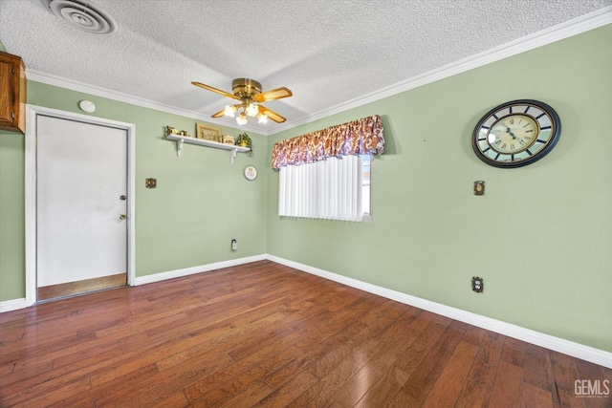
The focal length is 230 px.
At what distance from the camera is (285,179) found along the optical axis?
4109 millimetres

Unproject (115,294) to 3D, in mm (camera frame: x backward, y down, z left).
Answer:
(-2842, 1124, 2361)

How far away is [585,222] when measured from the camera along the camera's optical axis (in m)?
1.75

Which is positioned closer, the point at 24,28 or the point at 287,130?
the point at 24,28

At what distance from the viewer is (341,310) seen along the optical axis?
2.52m

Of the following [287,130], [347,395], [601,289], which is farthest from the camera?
[287,130]

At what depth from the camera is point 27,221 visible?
8.18ft

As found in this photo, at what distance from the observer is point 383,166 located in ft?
9.47

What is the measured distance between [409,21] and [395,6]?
22 cm

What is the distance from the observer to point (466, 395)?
142cm

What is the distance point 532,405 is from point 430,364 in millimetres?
533

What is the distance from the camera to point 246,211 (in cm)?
428

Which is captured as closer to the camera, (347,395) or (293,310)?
(347,395)

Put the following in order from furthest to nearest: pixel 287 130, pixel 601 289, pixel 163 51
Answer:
1. pixel 287 130
2. pixel 163 51
3. pixel 601 289

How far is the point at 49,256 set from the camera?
2.69 metres

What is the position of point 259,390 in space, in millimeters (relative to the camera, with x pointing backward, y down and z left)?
(-1445, 1174, 292)

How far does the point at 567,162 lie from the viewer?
1.80 m

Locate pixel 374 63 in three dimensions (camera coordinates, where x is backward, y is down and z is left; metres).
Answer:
(-2.33, -1.43, -0.70)

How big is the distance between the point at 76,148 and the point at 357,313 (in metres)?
3.85

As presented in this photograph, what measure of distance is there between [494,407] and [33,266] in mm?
4326

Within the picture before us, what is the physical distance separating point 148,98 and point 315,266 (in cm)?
341

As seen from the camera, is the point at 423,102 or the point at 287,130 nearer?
the point at 423,102

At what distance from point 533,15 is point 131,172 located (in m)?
4.41
